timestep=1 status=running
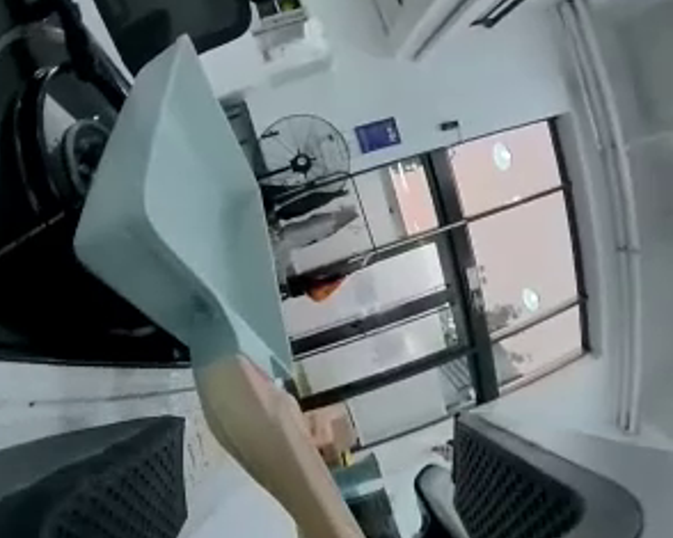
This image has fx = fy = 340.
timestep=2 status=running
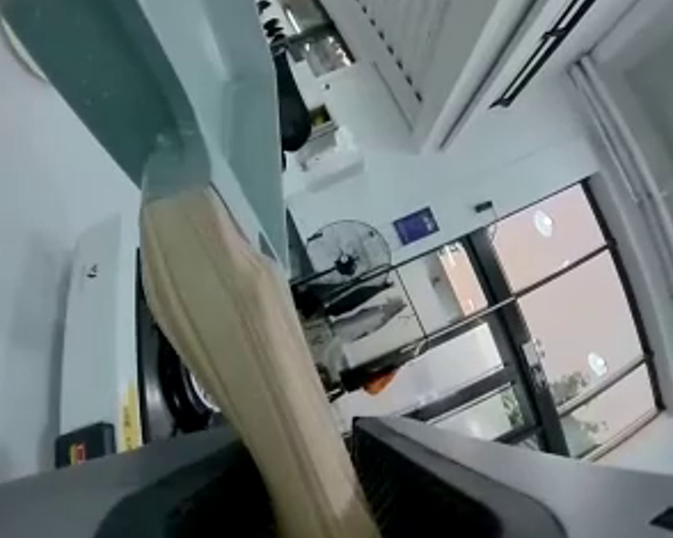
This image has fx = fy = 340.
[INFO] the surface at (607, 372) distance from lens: 397 cm.
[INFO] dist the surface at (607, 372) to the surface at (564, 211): 227 cm.
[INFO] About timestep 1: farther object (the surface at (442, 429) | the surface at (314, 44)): The surface at (442, 429).
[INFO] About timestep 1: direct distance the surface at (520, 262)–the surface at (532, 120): 185 cm.
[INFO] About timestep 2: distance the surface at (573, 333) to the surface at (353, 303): 294 cm.
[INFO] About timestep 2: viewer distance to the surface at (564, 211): 407 cm.
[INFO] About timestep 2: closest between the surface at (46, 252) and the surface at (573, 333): The surface at (46, 252).
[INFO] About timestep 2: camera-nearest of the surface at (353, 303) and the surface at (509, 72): The surface at (509, 72).
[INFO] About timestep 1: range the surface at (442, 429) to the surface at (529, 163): 382 cm.
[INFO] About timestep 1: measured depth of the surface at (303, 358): 418 cm.
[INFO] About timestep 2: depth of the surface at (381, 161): 382 cm.
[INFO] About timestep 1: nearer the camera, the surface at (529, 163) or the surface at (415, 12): The surface at (415, 12).
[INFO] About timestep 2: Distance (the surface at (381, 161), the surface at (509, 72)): 178 cm.
